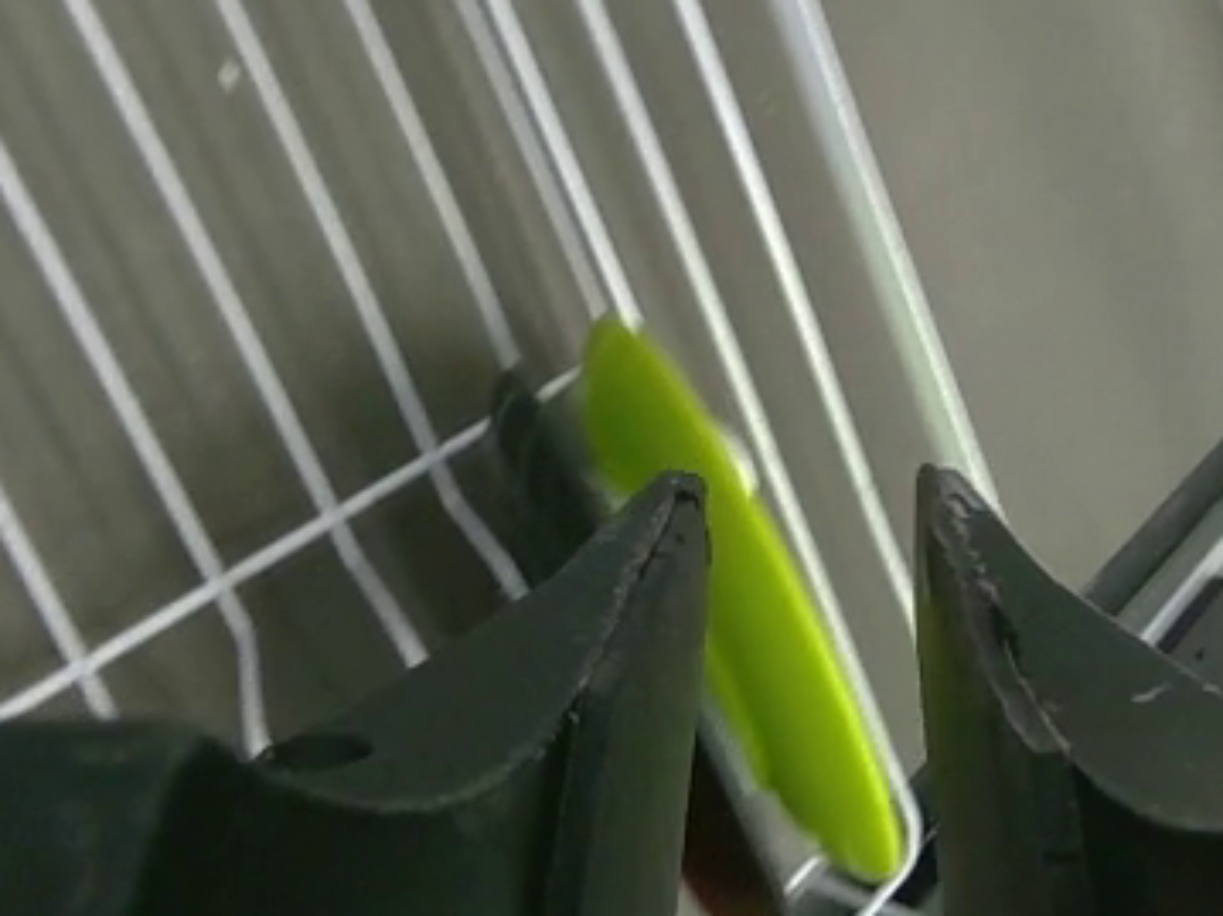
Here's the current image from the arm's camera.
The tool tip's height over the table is 21.9 centimetres.
